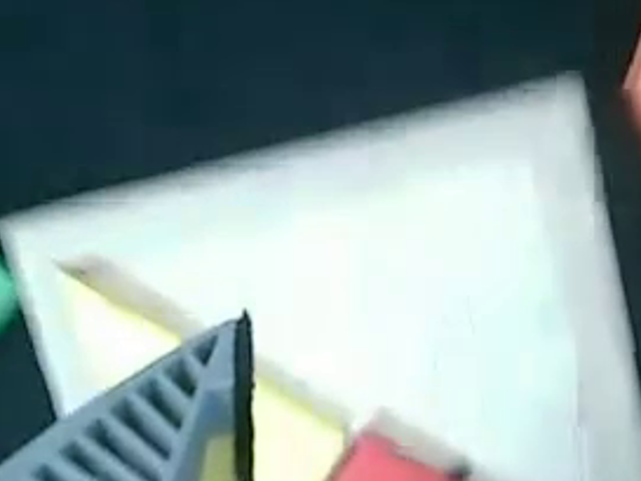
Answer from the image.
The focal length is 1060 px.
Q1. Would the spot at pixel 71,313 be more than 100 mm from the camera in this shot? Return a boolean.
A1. True

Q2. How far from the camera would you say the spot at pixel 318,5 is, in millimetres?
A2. 205

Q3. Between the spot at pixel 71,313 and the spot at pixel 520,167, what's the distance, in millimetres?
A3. 98

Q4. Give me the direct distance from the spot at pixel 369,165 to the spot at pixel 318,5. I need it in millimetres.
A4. 34

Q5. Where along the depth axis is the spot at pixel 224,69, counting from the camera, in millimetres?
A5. 209

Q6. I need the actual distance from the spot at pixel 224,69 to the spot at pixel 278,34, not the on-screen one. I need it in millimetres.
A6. 13

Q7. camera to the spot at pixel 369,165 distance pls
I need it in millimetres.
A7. 214

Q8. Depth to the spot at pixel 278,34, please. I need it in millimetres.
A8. 206

